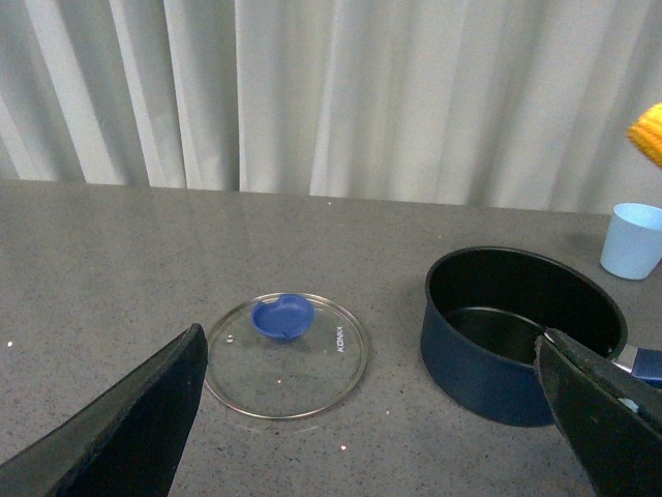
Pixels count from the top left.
how far ahead of the gripper tips is the lid near (288, 354) along its axis
Report lengths in centimetres.
23.2
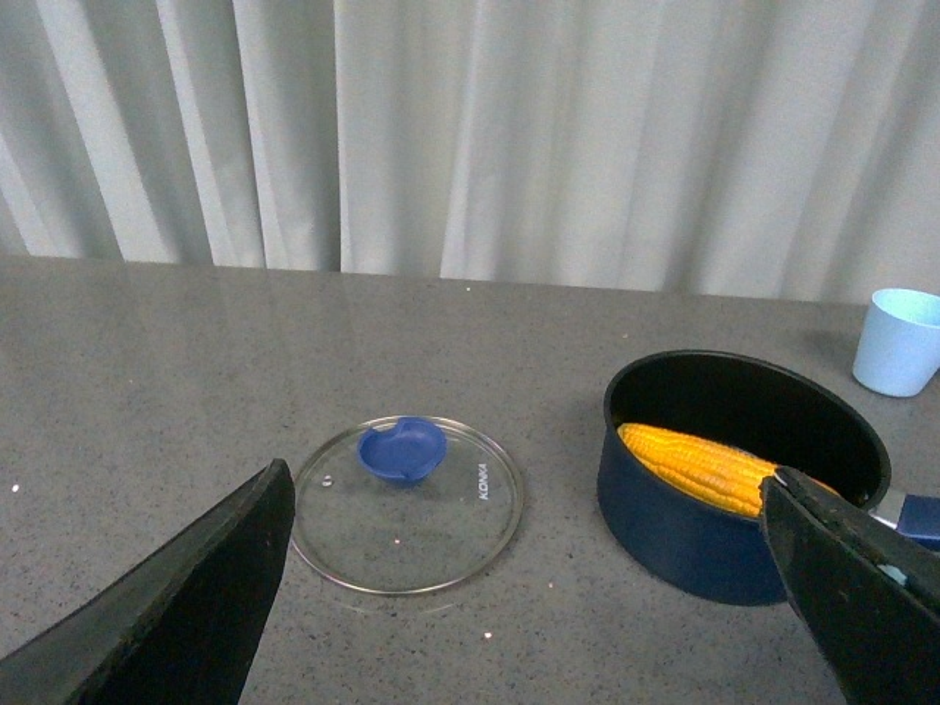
how far ahead of the gripper tips is the lid near (379, 535) along its axis
Report lengths in centimetres.
20.3
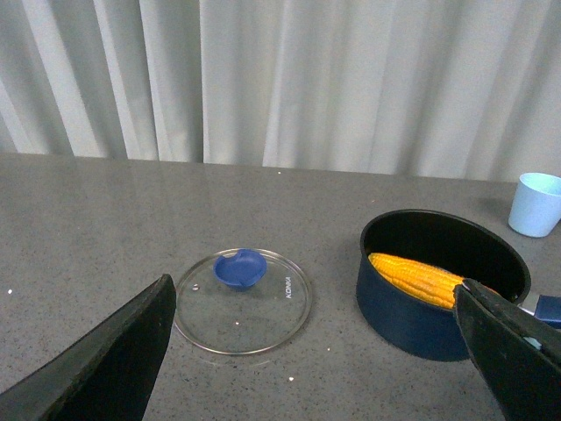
how far ahead of the gripper tips is the lid near (226, 319) along its axis
Report lengths in centimetres.
20.4
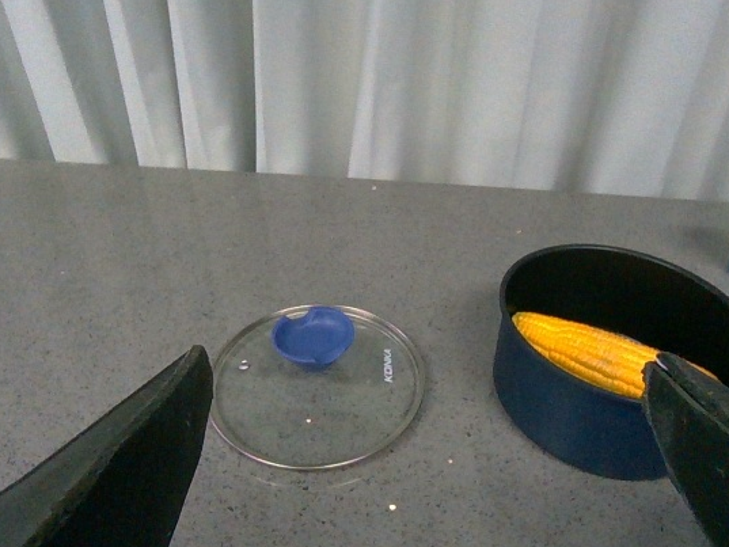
how far ahead of the gripper tips is the lid near (291, 416) along its axis
Report lengths in centimetres.
20.3
